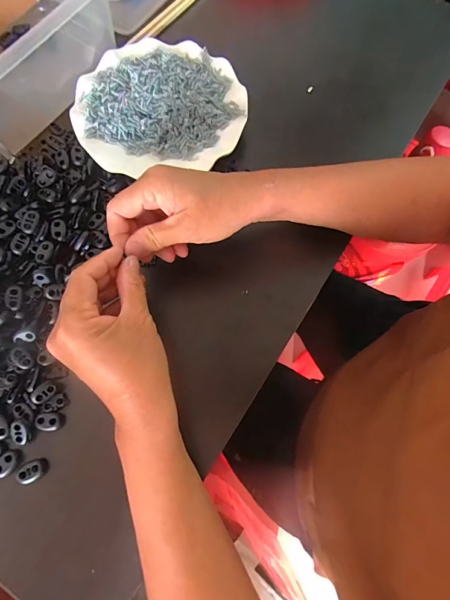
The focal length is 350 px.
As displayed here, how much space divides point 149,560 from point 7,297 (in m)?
0.235

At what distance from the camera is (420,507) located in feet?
0.672

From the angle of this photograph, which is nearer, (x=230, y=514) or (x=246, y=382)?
(x=246, y=382)

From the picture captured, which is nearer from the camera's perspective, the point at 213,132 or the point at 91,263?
the point at 91,263

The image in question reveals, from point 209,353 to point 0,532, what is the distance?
0.236 meters

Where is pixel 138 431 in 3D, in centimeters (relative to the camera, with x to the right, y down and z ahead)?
(-6.0, 9.1, 23.8)

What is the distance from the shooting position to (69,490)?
11.27 inches

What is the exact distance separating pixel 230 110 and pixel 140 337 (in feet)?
0.900

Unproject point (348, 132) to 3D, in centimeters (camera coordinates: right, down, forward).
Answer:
(15.5, -21.0, 43.4)

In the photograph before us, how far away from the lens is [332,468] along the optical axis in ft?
0.996

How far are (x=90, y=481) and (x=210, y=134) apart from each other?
1.162ft

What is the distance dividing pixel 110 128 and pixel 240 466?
1.506 ft

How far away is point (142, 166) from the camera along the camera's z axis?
1.200 feet

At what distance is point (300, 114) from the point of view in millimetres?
420

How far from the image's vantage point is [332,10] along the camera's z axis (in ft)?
1.687

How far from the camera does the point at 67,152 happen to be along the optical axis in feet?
1.186

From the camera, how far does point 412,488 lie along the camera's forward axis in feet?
0.714

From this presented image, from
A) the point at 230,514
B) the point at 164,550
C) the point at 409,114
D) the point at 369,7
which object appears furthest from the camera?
the point at 230,514

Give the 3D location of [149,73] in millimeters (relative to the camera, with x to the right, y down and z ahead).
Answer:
(-83, -248, 378)

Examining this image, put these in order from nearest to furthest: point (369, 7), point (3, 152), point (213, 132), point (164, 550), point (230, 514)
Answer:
point (164, 550) → point (3, 152) → point (213, 132) → point (369, 7) → point (230, 514)

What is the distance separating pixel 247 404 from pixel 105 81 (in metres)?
0.391

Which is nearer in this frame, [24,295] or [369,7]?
[24,295]

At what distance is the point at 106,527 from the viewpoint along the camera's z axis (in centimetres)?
27.8
